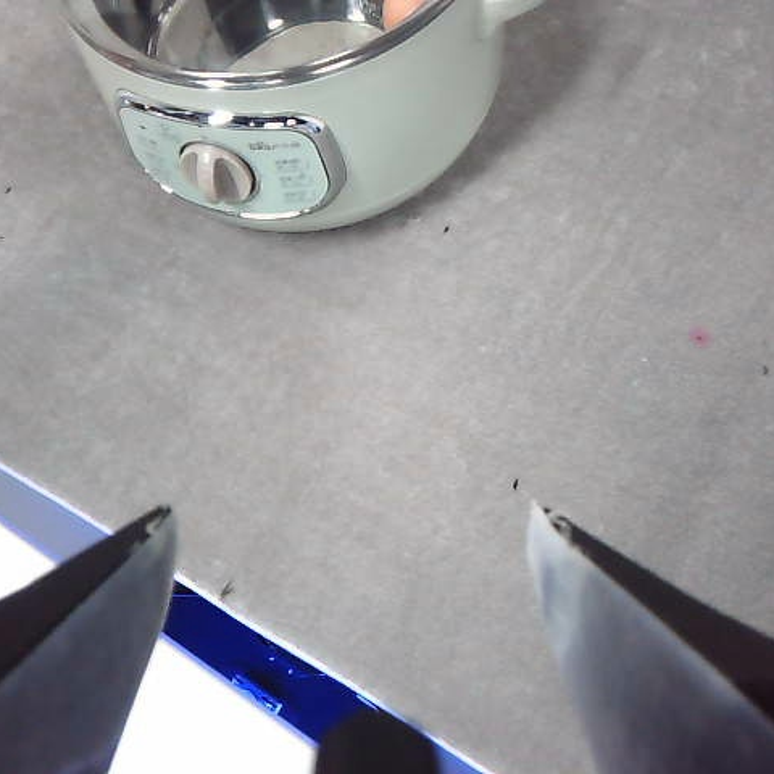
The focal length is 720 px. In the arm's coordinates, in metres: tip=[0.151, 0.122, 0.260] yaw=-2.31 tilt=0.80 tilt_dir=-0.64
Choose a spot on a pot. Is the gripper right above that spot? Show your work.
Pot: at (368, 131)
Where the gripper would land: (410, 646)
Gap right in the picture: about -0.013 m
Gap up in the picture: about 0.237 m
Picture right, in the arm's axes = (cos(yaw), sin(yaw)) = (cos(-2.31), sin(-2.31)) = (-0.674, -0.739)
Picture up, in the arm's axes = (-sin(yaw), cos(yaw)) = (0.739, -0.674)
Move = gap right * picture right + gap up * picture up = -0.013 * (-0.674, -0.739) + 0.237 * (0.739, -0.674) = (0.184, -0.150) m
New position = tip + move = (0.151, 0.122) + (0.184, -0.150) = (0.335, -0.028) m
Length of the move = sqrt(0.184^2 + (-0.150)^2) = 0.237 m
Lined up (within 0.02 m)? 0.237 >= 0.02, so no
